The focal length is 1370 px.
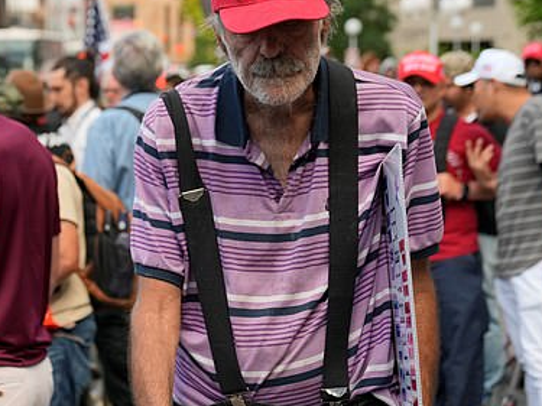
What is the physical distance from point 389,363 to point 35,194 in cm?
154

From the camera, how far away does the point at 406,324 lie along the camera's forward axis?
9.61 feet

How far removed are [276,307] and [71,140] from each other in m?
5.34

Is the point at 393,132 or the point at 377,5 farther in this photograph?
the point at 377,5

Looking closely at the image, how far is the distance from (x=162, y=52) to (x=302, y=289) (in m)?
4.36

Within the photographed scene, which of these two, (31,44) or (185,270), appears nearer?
(185,270)

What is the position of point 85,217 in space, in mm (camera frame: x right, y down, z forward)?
(-820, 64, 6058)

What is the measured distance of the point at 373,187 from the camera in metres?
3.02

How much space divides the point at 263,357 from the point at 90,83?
19.2 feet

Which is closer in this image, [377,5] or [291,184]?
[291,184]

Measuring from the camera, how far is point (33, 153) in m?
4.20

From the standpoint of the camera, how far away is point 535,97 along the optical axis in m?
6.44

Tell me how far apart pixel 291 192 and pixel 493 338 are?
556 centimetres

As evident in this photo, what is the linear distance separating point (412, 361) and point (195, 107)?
29.2 inches

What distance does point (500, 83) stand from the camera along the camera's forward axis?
22.1 ft

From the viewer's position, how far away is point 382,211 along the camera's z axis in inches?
121

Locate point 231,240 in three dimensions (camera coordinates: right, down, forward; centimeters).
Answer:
(-8, 8, 297)

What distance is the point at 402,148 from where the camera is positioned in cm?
304

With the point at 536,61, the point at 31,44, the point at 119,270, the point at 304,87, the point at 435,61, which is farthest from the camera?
the point at 31,44

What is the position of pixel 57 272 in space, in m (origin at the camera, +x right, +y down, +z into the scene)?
(-0.78, 0.25, 4.98)

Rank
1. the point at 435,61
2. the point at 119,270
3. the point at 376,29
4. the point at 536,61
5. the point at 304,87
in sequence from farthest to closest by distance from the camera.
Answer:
1. the point at 376,29
2. the point at 536,61
3. the point at 435,61
4. the point at 119,270
5. the point at 304,87

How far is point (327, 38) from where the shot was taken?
3171 millimetres

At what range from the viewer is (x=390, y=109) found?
307 centimetres
